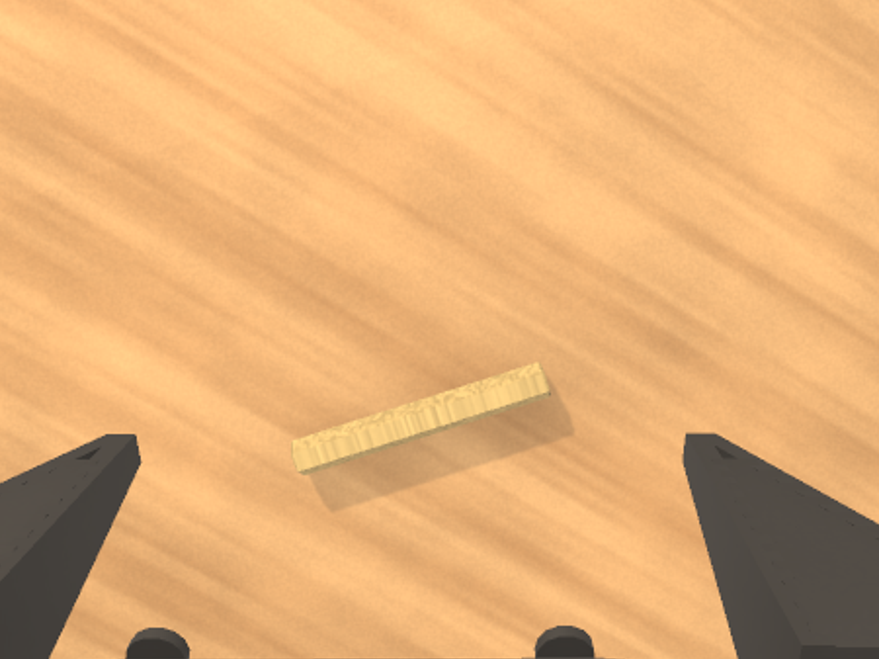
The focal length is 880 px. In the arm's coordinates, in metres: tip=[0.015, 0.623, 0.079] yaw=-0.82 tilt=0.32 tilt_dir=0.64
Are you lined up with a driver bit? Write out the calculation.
Driver bit: pixel (420, 419)
Spot straight below the gripper: (423, 374)
Gap right in the picture ≈ 0.000 m
Gap up in the picture ≈ -0.008 m
Picture right, in the arm's axes = (cos(yaw), sin(yaw)) = (cos(-0.82), sin(-0.82)) = (0.682, -0.731)
Picture up, in the arm's axes = (-sin(yaw), cos(yaw)) = (0.731, 0.682)
Move = gap right * picture right + gap up * picture up = 0.000 * (0.682, -0.731) + (-0.008) * (0.731, 0.682) = (-0.006, -0.005) m
New position = tip + move = (0.015, 0.623) + (-0.006, -0.005) = (0.009, 0.618) m
Distance to move = sqrt((-0.006)^2 + (-0.005)^2) = 0.008 m
Lined up (within 0.02 m)? 0.008 < 0.02, so yes
